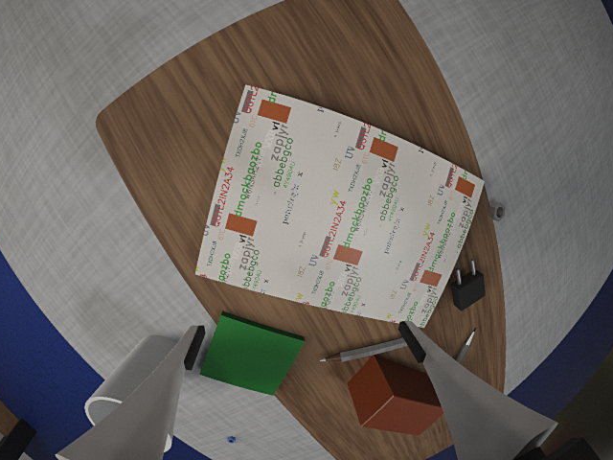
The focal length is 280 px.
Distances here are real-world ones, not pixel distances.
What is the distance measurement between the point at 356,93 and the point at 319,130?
5.3cm

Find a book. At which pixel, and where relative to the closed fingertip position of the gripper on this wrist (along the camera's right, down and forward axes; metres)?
(334, 212), offset (0.020, -0.051, 0.092)

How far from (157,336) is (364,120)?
10.32 inches

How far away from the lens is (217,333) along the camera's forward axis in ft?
0.739

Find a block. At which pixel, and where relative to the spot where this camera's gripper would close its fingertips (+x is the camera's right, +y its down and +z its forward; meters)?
(394, 397), offset (0.079, 0.102, 0.100)

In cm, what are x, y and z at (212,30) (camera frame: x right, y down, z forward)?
(-6.8, -15.6, 17.0)

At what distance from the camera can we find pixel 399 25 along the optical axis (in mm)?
187

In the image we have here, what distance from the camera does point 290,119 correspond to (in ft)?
0.577

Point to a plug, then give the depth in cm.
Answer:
(467, 287), 23.8 cm

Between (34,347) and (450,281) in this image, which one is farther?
(34,347)

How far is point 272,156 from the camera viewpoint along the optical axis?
0.181 m

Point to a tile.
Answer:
(250, 354)

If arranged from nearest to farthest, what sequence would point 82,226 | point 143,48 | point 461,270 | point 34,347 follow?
point 143,48
point 82,226
point 461,270
point 34,347

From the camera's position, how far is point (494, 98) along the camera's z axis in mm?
213

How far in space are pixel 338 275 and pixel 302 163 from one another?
86 mm

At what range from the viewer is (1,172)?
161 millimetres

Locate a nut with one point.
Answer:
[499,211]

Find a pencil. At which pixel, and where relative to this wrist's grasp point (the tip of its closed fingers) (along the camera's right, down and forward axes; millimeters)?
(367, 351), offset (60, 76, 144)

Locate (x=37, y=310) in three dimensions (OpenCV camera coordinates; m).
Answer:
(-1.472, 0.463, 0.996)

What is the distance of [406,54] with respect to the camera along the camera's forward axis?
194 mm

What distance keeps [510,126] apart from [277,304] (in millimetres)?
290

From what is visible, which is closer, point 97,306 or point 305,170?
point 305,170

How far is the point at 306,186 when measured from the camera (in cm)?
18.9
